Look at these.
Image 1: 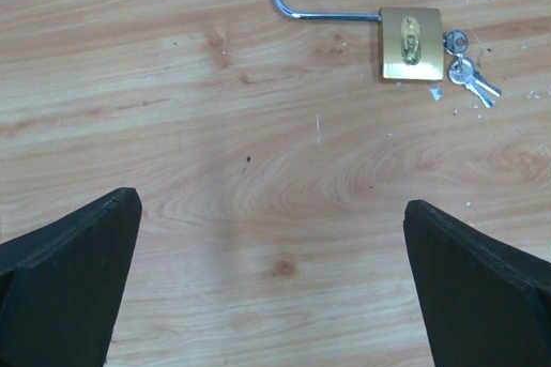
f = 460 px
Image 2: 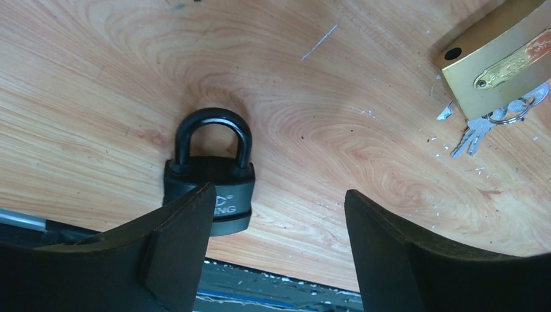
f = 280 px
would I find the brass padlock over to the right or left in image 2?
Right.

